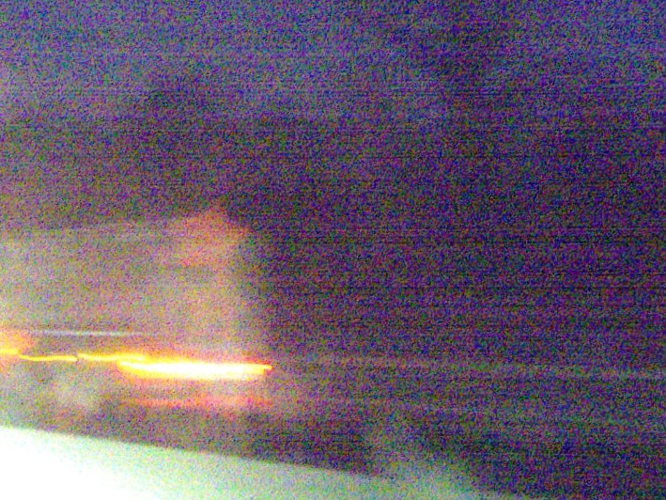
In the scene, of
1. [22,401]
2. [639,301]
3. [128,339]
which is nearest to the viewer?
[22,401]

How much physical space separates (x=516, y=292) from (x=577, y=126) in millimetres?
15772

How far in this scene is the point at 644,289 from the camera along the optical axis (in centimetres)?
3647

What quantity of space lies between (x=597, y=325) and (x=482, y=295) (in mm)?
6307

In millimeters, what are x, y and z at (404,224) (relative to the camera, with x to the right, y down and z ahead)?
(3077, -1061, 41423)

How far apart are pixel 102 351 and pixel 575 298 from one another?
860 inches

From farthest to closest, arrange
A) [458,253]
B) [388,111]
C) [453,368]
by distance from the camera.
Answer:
[458,253]
[388,111]
[453,368]

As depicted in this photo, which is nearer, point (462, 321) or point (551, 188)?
point (462, 321)

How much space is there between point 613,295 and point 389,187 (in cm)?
1049

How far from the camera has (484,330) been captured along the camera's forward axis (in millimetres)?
39104

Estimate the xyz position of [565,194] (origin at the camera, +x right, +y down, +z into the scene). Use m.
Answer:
(12.62, -2.93, 52.37)

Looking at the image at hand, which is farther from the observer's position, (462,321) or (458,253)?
(458,253)

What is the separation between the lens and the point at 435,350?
38735 mm

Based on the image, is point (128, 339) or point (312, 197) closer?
point (128, 339)

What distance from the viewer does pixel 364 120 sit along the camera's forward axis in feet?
137

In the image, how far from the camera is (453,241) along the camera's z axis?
45.9 metres

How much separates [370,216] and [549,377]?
13094 mm

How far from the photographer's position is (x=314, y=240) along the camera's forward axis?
73.5ft

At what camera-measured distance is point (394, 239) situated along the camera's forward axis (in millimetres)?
41873

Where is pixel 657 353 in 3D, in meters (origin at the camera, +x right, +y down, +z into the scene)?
(11.27, 3.56, 33.55)

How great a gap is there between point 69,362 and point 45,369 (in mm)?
1634

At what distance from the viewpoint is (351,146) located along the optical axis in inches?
1911

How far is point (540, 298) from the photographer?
130ft
